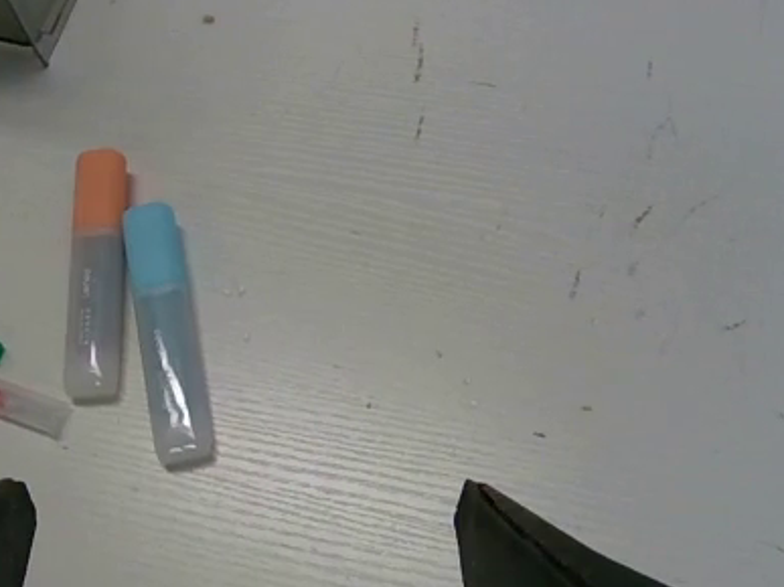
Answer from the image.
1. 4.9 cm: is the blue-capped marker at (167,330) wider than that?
nope
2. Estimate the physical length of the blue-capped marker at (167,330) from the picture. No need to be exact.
I make the blue-capped marker at (167,330) about 0.12 m.
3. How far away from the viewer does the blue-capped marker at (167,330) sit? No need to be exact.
It's 0.34 m away.
